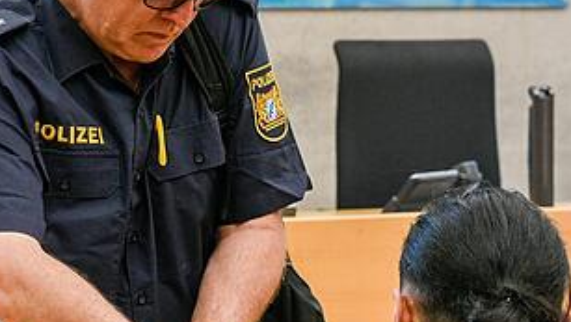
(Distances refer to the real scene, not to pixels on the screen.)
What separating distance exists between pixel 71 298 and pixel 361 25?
3575mm

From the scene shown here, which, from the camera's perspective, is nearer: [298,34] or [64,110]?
[64,110]

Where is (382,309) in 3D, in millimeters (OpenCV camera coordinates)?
(204, 315, 3818)

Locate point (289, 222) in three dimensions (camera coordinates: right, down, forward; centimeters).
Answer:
(1, 13, 376)

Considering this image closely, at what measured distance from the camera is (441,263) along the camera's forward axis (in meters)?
1.79

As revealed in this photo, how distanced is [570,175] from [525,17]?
554mm

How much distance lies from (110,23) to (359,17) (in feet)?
11.0

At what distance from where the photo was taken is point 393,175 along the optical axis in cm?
462

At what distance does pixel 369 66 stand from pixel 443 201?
287 cm

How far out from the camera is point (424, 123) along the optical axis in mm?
4687

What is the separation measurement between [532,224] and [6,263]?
728mm

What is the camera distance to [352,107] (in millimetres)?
4642

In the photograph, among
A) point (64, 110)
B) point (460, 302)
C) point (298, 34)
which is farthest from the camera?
point (298, 34)

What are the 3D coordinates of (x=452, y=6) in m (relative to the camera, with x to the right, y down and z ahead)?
(0.53, -0.49, 5.77)

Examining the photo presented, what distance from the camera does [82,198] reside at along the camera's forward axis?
7.92 ft

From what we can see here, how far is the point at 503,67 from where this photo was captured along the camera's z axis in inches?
231

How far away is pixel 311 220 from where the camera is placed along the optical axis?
12.3 feet

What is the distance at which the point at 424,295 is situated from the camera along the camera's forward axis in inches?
70.8

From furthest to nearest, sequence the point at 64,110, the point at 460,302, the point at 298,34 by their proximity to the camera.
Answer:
the point at 298,34, the point at 64,110, the point at 460,302

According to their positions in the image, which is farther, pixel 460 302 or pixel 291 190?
pixel 291 190

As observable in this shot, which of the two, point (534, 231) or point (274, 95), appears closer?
point (534, 231)

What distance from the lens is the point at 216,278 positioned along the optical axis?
2477 mm

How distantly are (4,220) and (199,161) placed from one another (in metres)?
0.33
